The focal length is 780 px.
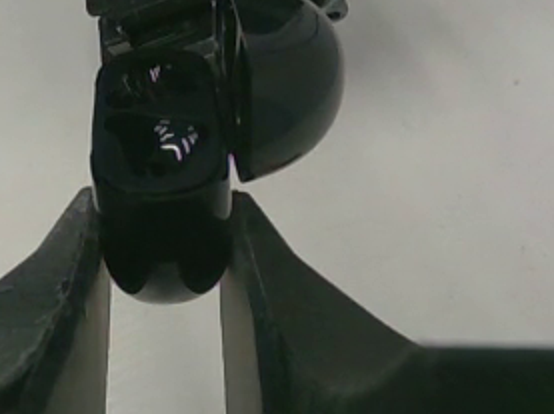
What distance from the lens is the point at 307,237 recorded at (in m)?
0.36

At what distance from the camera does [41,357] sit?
0.07m

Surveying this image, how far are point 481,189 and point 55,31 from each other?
0.24 metres

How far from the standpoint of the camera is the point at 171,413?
1.048 ft

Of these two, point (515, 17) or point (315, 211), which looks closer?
point (315, 211)

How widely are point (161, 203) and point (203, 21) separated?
201 millimetres

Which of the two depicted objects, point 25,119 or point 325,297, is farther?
point 25,119

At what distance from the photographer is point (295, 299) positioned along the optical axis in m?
0.10

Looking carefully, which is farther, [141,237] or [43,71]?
[43,71]

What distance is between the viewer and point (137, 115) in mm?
121

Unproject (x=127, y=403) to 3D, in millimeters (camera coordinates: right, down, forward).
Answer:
(-61, 79, 319)

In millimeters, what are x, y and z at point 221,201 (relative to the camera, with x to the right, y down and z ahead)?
(-9, -1, 118)

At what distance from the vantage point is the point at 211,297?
13.61 inches

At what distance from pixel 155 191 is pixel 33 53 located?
1.092 feet

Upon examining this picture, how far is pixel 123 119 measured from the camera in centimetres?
12.0

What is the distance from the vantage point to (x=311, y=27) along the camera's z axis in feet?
0.37

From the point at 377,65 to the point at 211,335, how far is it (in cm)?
17.4

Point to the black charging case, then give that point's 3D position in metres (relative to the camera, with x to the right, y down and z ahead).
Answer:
(171, 167), at (-0.016, -0.006, 0.114)
